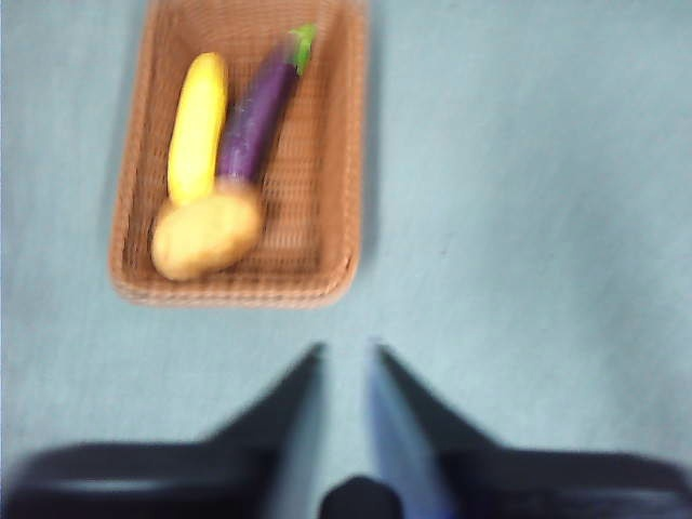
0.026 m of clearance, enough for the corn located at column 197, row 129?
nope
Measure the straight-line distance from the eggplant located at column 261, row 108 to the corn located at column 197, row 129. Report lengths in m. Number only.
0.059
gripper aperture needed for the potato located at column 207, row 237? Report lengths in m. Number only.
0.060
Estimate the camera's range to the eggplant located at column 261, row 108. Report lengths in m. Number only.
0.436
